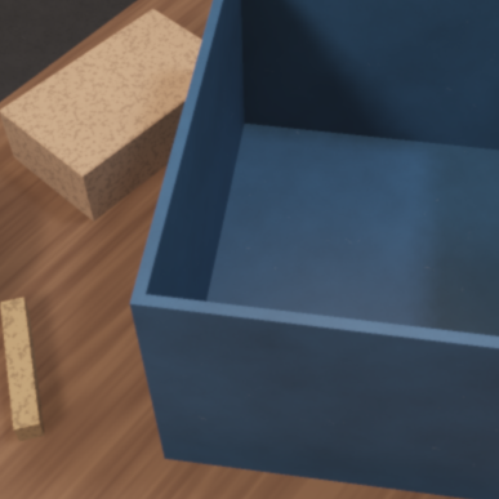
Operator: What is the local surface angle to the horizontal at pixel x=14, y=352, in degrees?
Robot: 0°
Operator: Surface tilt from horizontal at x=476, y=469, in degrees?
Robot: 90°
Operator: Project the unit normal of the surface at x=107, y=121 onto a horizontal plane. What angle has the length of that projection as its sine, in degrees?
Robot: 0°
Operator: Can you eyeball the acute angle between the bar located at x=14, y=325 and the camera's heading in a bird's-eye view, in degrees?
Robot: 13°
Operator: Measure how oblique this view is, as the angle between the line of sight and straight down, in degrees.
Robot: 35°
